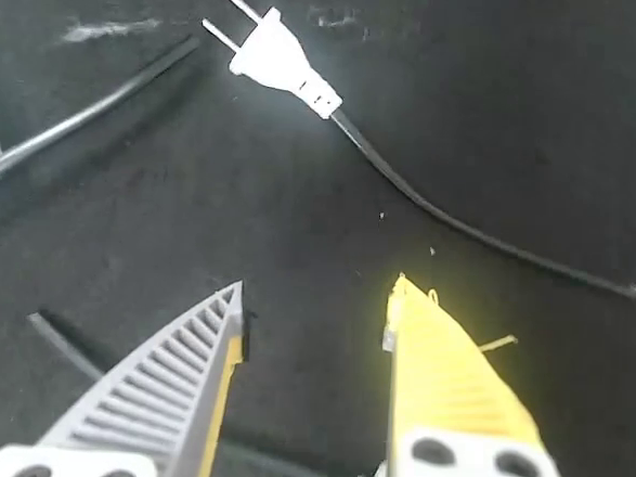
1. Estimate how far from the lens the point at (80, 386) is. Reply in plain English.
The point at (80, 386) sits about 0.171 m away.
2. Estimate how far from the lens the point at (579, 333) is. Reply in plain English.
The point at (579, 333) sits about 0.191 m away.
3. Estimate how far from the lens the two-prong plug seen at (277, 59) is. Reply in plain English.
The two-prong plug seen at (277, 59) sits about 0.164 m away.
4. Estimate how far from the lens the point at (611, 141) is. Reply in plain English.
The point at (611, 141) sits about 0.188 m away.
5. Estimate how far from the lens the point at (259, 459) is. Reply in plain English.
The point at (259, 459) sits about 0.181 m away.
